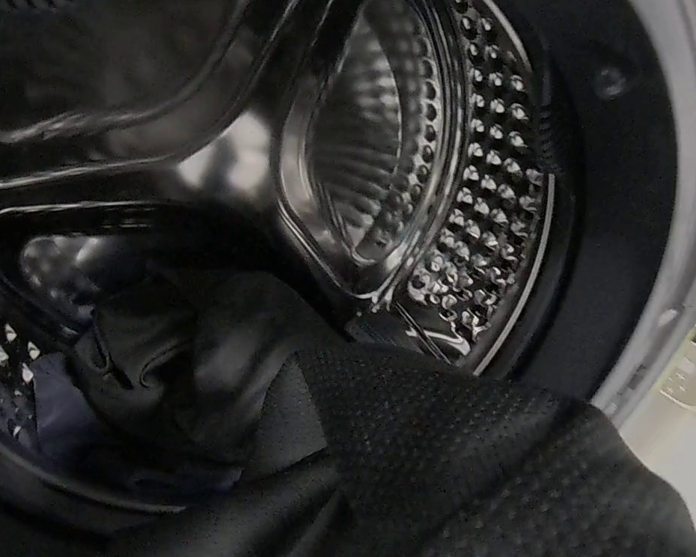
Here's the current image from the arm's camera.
Am I right that the surface at (445, 28) is closer to the camera than the surface at (683, 311), or not? no
What distance is the surface at (146, 211) from the camera at? I need it in mm. Spell it out. three hundred seventeen millimetres
Determine whether the surface at (227, 217) is positioned at a distance of less than 700 millimetres from the camera. yes
distance camera the surface at (321, 72)
I need it in mm. Spell it out. three hundred thirteen millimetres
distance camera the surface at (59, 195)
I need it in mm. Spell it out. two hundred eighty-five millimetres
Distance between the surface at (321, 72) and the surface at (227, 217) please
I need it in mm. Spell it out. one hundred fifty-five millimetres
Straight-line distance, the surface at (126, 401) to the surface at (683, 311)? I need it in mm. Spell it out. three hundred seventy-nine millimetres
From this vantage point, how far off is the surface at (126, 401)? I need it in mm. Spell it out. two hundred sixty-one millimetres
